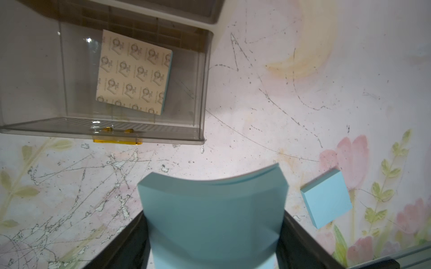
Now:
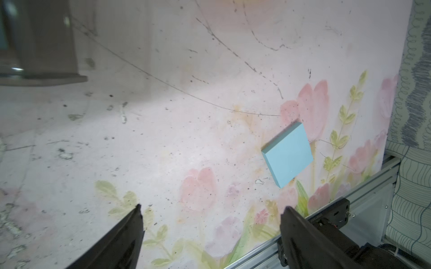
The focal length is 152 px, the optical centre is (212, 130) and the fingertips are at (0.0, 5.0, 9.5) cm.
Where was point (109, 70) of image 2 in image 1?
[201, 119]
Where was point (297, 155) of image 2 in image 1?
[334, 199]
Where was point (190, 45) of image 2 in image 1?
[252, 105]
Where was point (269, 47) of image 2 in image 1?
[312, 108]
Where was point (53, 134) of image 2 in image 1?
[162, 155]
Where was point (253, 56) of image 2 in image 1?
[298, 113]
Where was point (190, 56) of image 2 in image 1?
[251, 112]
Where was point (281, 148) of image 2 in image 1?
[319, 190]
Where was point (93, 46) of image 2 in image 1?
[195, 105]
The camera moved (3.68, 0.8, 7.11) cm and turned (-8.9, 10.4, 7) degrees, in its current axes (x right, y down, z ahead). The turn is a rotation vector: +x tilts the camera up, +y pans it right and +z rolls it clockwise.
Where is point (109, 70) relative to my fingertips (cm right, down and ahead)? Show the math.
Match in image 1: (201, 119)
Lens distortion: small
With the camera's turn undone = (201, 119) rotated by (8.9, -10.4, -7) degrees = (169, 97)
Parallax in x = 169 - 109 = 60 px
Pixels from centre = 169 - 212 = -43 px
Depth = (focal length × move right - pixels from centre × move ahead) / parallax = (152 × 3.68 - (-43) × 7.11) / 60 = (559.36 - (-305.73)) / 60 = 865.09 / 60 = 14.4 cm
Right of the camera ≈ -9.8 cm
Down from the camera ≈ -5.4 cm
From the fingertips = (right, down, depth) - fingertips = (-9.8, -5.4, 14.4) - (0.0, 5.0, 9.5) = (-9.8, -10.4, 4.9) cm
Between the fingers? no
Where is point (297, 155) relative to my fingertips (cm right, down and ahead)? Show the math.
Match in image 1: (334, 199)
Lens distortion: small
With the camera's turn undone = (334, 199) rotated by (8.9, -10.4, -7) degrees = (295, 155)
Parallax in x = 295 - 297 = -2 px, too small to triangulate
Estimated depth ≈ 24.9 cm
Right of the camera ≈ 13.9 cm
Down from the camera ≈ 3.7 cm
From the fingertips = (right, down, depth) - fingertips = (13.9, 3.7, 24.9) - (0.0, 5.0, 9.5) = (13.9, -1.3, 15.4) cm
Between the fingers? no
